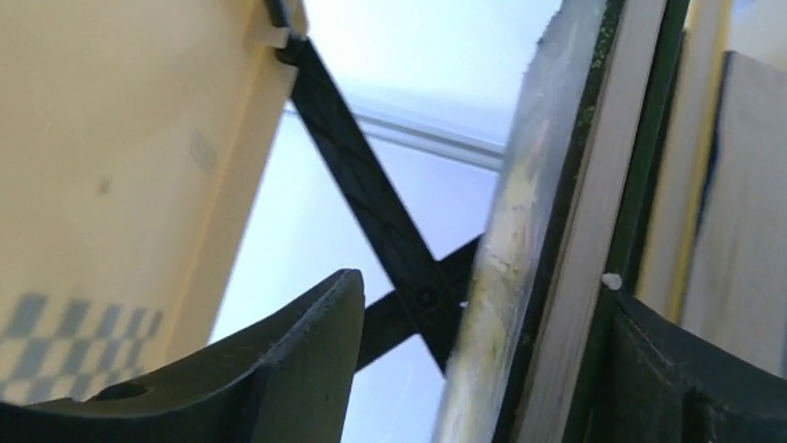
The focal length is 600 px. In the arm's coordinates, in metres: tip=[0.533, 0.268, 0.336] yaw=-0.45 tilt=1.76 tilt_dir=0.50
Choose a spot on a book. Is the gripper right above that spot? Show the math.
Book: at (535, 274)
Spot straight below the gripper: (469, 285)
Error right in the picture ≈ 0.015 m
Error up in the picture ≈ -0.025 m
Picture right, in the arm's axes = (cos(yaw), sin(yaw)) = (cos(-0.45), sin(-0.45)) = (0.900, -0.435)
Picture up, in the arm's axes = (-sin(yaw), cos(yaw)) = (0.435, 0.900)
Move = error right × picture right + error up × picture up = 0.015 × (0.900, -0.435) + (-0.025) × (0.435, 0.900) = (0.003, -0.029) m
Target = tip + move = (0.533, 0.268) + (0.003, -0.029) = (0.536, 0.239) m
Distance to move = √(0.003² + (-0.029)²) = 0.029 m
Lined up (within 0.02 m)? 0.029 ≥ 0.02, so no
